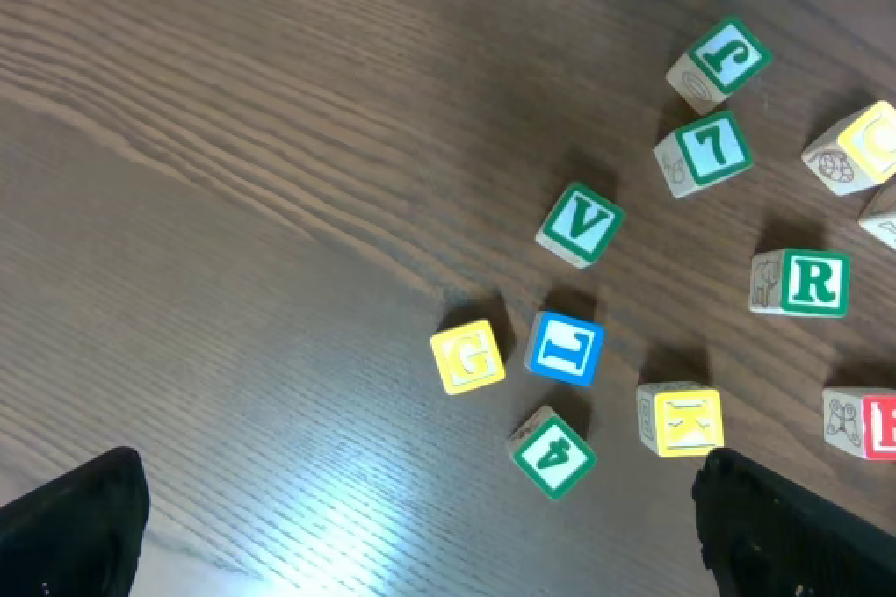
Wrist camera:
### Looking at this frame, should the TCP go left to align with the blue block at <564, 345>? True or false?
false

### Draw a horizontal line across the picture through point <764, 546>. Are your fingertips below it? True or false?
False.

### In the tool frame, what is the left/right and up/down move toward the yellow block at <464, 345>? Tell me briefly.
Go 2.4 centimeters to the right and 7.7 centimeters down.

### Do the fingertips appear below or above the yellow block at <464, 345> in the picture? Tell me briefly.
The fingertips appear below the yellow block at <464, 345> in the picture.

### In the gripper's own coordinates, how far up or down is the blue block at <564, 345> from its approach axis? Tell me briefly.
It's 7.4 centimeters down.

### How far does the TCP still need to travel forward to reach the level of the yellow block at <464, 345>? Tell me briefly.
About 16.4 centimeters along the axis.

